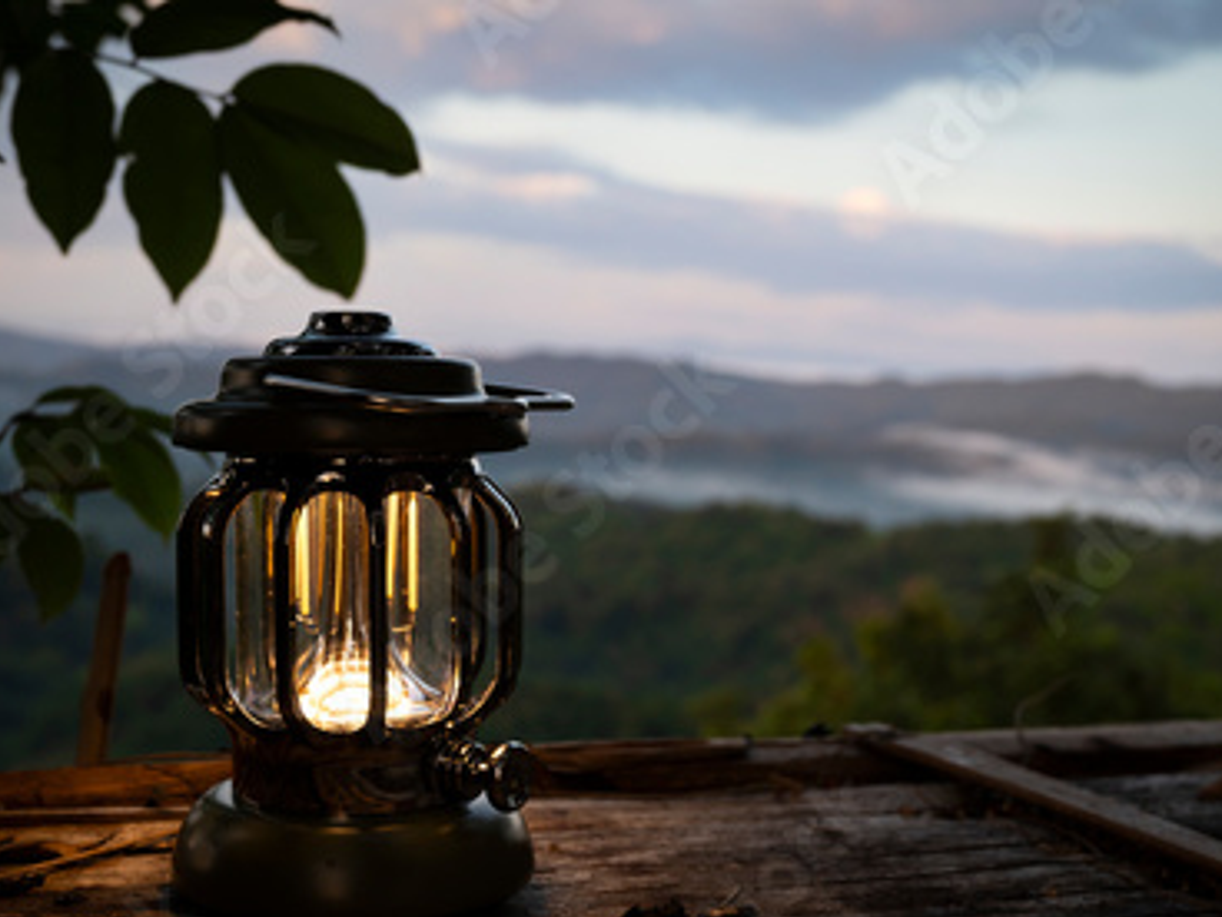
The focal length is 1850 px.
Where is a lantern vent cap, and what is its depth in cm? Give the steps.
Pixel: (356, 397)
Edges: (184, 407), (569, 400)
Apparent size = √((569 - 184)² + (407 - 400)²) = 385 px
True size ≈ 11.7 cm
Distance from the camera = focal length · true size / apparent size = 1850 · 11.7 / 385 = 56.2 cm
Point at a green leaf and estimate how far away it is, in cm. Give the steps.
Pixel: (174, 181)
Edges: (161, 84), (184, 287)
Apparent size = √((184 - 161)² + (287 - 84)²) = 204 px
True size ≈ 7.1 cm
Distance from the camera = focal length · true size / apparent size = 1850 · 7.1 / 204 = 64.4 cm
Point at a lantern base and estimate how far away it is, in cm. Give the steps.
Pixel: (347, 862)
Edges: (177, 862), (529, 862)
Apparent size = 529 - 177 = 352 px
True size ≈ 10.9 cm
Distance from the camera = focal length · true size / apparent size = 1850 · 10.9 / 352 = 57.3 cm
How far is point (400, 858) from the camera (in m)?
0.575
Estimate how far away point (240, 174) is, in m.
0.650
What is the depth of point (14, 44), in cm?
66.9
